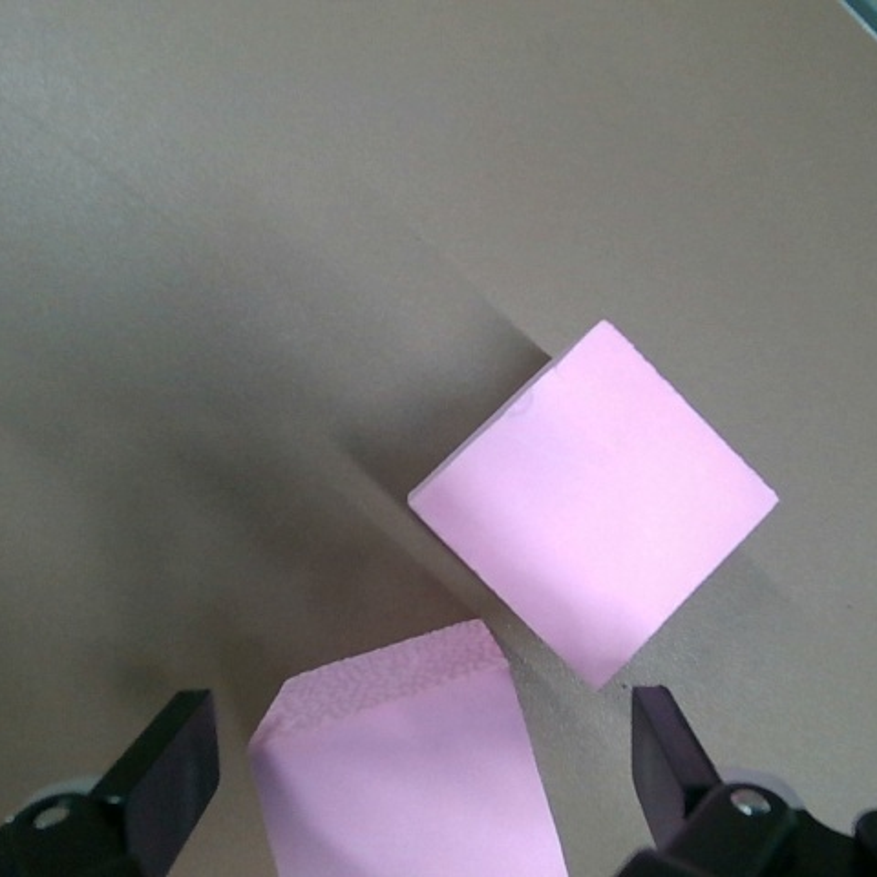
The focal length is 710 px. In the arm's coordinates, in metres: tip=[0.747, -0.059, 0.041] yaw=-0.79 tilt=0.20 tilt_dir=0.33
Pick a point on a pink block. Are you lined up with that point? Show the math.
Pink block: at (404, 777)
Where the gripper would land: (425, 698)
Gap right in the image: about -0.005 m
Gap up in the image: about -0.011 m
Image right, in the arm's axes = (cos(yaw), sin(yaw)) = (cos(-0.79), sin(-0.79)) = (0.704, -0.710)
Image up, in the arm's axes = (-sin(yaw), cos(yaw)) = (0.710, 0.704)
Move = gap right * image right + gap up * image up = -0.005 * (0.704, -0.710) + (-0.011) * (0.710, 0.704) = (-0.011, -0.004) m
Target = tip + move = (0.747, -0.059) + (-0.011, -0.004) = (0.736, -0.063) m
Length of the move = sqrt((-0.011)^2 + (-0.004)^2) = 0.012 m
Lined up (within 0.02 m)? 0.012 < 0.02, so yes
